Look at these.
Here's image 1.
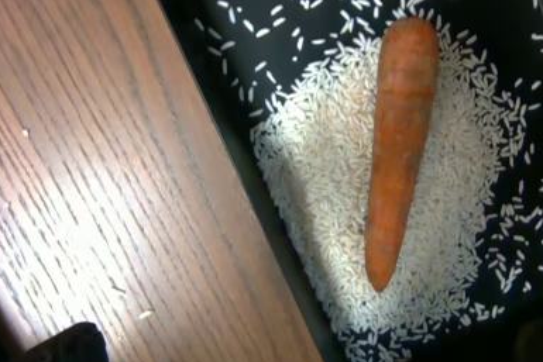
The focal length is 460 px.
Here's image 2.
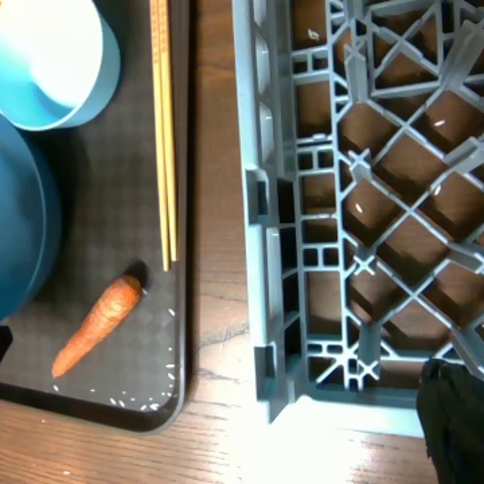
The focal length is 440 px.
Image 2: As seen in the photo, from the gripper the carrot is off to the left.
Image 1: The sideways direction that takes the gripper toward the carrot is right.
